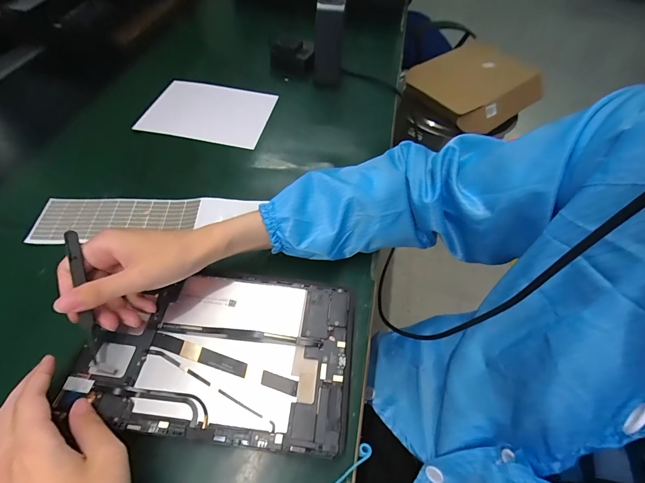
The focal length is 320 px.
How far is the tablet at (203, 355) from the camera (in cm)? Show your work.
Edge pixels: (81, 351), (350, 386)
Real size across the line of sight ≈ 25.1 cm
Apparent size = √((350 - 81)² + (386 - 351)²) = 271 px
Distance = focal length × real size / apparent size = 320 × 25.1 / 271 = 29.6 cm
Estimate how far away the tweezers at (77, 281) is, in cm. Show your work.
Edge pixels: (68, 230), (96, 363)
Real size across the line of sight ≈ 11.4 cm
Apparent size = √((96 - 68)² + (363 - 230)²) = 136 px
Distance = focal length × real size / apparent size = 320 × 11.4 / 136 = 26.8 cm
